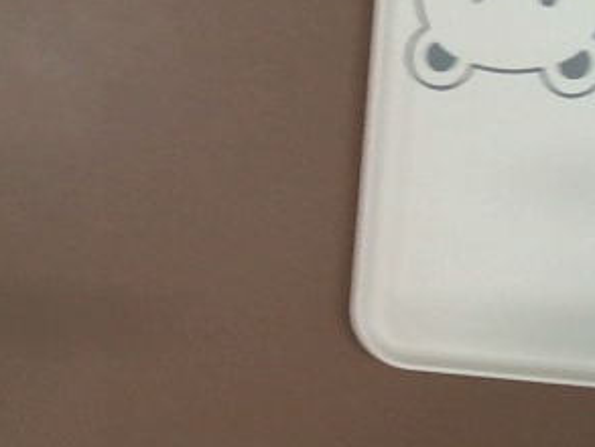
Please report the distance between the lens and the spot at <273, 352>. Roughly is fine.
The scene depth at the spot at <273, 352> is 46 cm.
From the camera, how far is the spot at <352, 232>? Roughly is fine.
The spot at <352, 232> is at a depth of 45 cm.
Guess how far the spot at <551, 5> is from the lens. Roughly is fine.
The z-distance from the camera to the spot at <551, 5> is 42 cm.
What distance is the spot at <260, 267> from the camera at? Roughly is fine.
The depth of the spot at <260, 267> is 46 cm.
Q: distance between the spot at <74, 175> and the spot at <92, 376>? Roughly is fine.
The distance from the spot at <74, 175> to the spot at <92, 376> is 12 cm.
